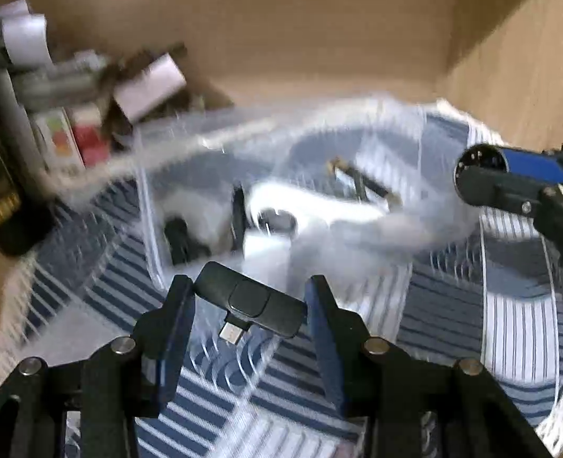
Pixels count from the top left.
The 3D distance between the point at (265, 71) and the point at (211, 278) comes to 0.34 metres.
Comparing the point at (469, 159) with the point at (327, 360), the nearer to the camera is the point at (327, 360).
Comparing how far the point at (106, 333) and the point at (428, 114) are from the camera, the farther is the point at (428, 114).
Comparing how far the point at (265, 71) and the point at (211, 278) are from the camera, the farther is the point at (265, 71).
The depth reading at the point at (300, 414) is 0.17 metres.
